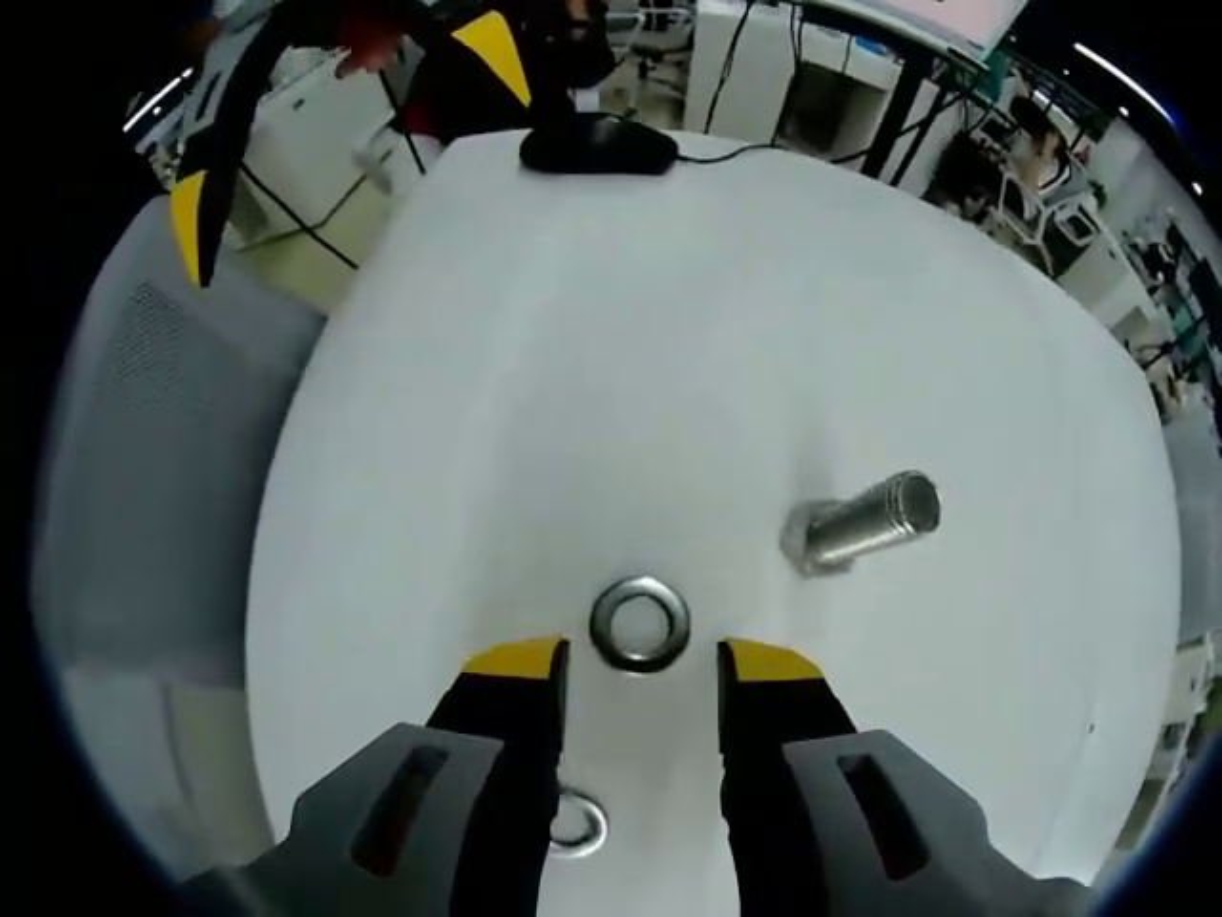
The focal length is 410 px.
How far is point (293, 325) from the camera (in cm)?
16.9
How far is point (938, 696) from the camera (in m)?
0.12
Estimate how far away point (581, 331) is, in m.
0.17
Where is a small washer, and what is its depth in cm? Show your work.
Position in the image: (642, 587)
Endpoints: (590, 625), (690, 625)
Size in the image = 690 - 590 = 100 px
Actual size: about 3.4 cm
Distance from the camera = focal length * actual size / size in the image = 410 * 3.4 / 100 = 13.9 cm
